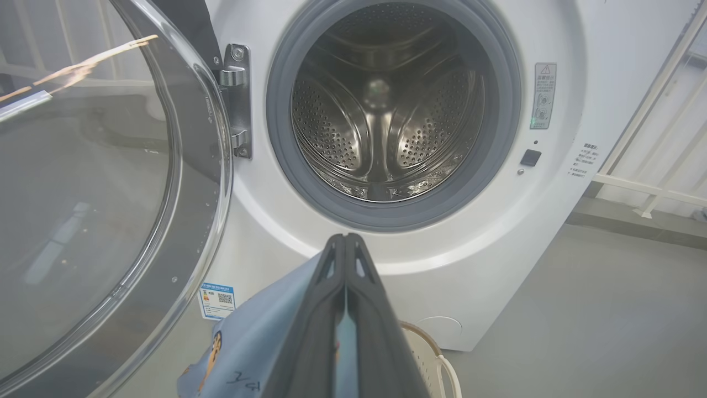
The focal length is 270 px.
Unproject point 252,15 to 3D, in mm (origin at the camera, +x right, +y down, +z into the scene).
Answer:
(-107, -194, 290)

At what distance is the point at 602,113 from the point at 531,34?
13.7 centimetres

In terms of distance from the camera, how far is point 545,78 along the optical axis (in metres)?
0.32

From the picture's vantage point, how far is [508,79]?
12.68 inches

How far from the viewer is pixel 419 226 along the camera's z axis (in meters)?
0.43

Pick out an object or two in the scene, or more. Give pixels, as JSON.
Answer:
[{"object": "bare steel drum", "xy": [387, 110]}]

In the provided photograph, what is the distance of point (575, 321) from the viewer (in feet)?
2.41

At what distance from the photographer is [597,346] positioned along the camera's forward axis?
0.67m

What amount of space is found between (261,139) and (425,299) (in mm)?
387

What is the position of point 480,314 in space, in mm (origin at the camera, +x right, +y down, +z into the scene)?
(243, 227, 507)

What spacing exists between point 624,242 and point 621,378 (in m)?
0.89

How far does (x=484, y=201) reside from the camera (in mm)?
409

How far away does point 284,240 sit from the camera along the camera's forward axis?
428 millimetres

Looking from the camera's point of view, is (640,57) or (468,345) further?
(468,345)

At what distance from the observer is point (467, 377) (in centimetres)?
54.9

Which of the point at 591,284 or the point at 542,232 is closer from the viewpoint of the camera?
the point at 542,232

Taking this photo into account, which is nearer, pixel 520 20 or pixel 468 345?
pixel 520 20

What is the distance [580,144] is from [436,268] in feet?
0.88
